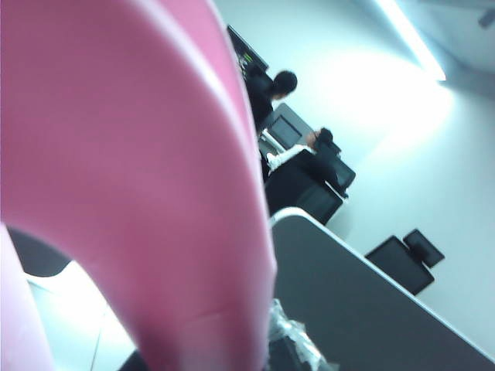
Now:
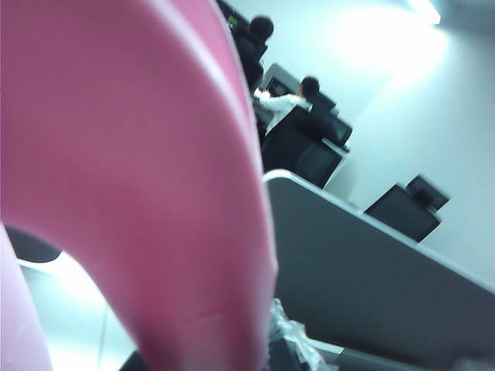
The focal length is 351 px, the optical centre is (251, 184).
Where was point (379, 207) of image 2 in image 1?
[377, 255]
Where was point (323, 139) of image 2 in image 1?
[326, 181]
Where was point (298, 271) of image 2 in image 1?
[302, 313]
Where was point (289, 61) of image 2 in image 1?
[298, 103]
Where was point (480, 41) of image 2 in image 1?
[484, 105]
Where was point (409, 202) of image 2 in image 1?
[406, 254]
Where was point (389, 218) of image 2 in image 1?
[385, 268]
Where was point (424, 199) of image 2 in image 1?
[420, 253]
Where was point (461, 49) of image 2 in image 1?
[464, 111]
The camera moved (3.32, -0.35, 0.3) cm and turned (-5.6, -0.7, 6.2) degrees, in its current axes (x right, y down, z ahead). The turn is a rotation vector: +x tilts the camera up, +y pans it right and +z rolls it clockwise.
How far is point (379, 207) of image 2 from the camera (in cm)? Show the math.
In image 1: (377, 255)
Lens distortion: small
Corrected for the turn = (377, 255) rotated by (5.6, 0.7, -6.2) degrees = (385, 206)
Disparity in x = 385 − 379 = 6 px, too small to triangulate
Depth ≈ 243.5 cm
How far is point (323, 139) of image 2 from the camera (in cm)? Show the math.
In image 1: (326, 181)
Lens distortion: small
Corrected for the turn = (326, 181) rotated by (5.6, 0.7, -6.2) degrees = (328, 138)
Disparity in x = 328 − 323 = 5 px, too small to triangulate
Depth ≈ 191.6 cm
